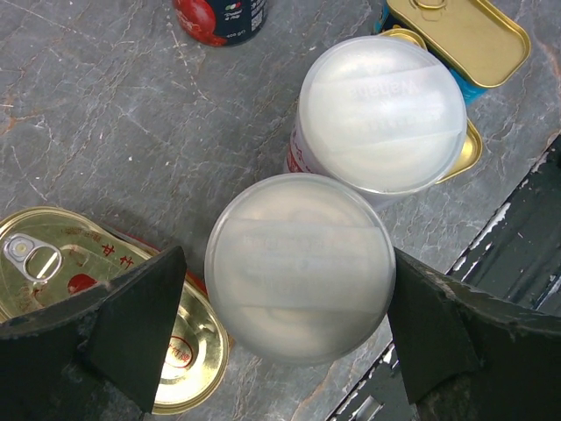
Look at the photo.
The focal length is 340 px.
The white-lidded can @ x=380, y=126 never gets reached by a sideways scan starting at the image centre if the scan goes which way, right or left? left
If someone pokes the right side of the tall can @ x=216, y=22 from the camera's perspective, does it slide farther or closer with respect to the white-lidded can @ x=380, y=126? farther
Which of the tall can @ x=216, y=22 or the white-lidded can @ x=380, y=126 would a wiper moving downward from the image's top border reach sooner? the tall can
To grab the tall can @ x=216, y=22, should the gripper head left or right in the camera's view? left
